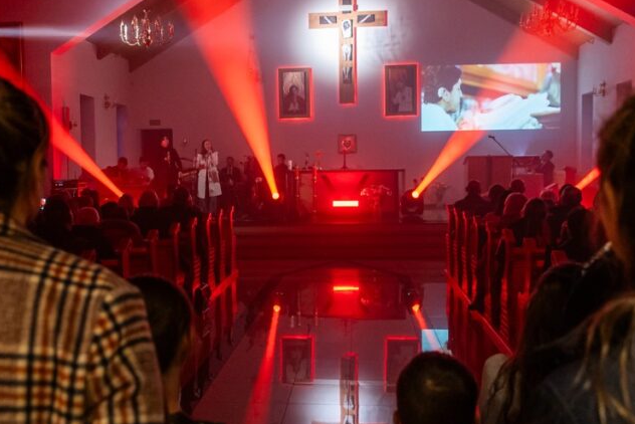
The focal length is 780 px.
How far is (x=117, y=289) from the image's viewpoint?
3.31 ft

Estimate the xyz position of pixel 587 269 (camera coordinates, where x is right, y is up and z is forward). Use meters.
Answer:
(0.49, -0.10, 1.44)

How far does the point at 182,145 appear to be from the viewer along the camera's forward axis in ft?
53.9

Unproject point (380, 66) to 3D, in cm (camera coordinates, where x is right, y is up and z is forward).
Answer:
(129, 300, 1600)

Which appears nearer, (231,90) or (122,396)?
(122,396)

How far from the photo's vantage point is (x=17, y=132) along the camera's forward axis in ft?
3.37

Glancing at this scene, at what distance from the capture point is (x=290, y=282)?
355 inches

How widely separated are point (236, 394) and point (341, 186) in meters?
9.71

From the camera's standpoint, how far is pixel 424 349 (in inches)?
233

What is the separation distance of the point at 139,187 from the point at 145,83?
12.5 feet

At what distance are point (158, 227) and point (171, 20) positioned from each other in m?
8.82

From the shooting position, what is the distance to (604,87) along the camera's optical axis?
1381cm

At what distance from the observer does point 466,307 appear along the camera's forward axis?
7.32 meters

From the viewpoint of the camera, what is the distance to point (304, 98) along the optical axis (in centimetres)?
1600

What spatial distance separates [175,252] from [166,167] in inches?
361

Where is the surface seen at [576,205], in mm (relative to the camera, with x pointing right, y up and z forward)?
(2102, 57, 6433)

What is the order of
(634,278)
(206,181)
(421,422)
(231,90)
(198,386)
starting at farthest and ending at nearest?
1. (231,90)
2. (206,181)
3. (198,386)
4. (421,422)
5. (634,278)

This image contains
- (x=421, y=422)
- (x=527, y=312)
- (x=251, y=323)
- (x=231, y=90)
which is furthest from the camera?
(x=231, y=90)

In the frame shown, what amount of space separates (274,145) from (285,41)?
2152 millimetres

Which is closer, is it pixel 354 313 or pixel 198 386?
pixel 198 386

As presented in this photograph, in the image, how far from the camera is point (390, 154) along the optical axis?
16.2 m

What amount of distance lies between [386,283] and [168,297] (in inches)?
290

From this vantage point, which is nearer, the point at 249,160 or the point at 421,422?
the point at 421,422
